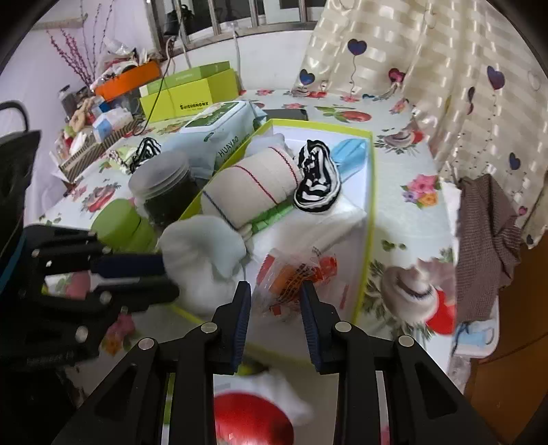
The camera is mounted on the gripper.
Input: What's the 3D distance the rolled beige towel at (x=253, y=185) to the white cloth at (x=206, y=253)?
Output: I get 60 mm.
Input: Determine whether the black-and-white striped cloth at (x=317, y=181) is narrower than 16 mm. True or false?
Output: false
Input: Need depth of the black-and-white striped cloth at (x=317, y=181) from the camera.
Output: Looks like 163 mm.
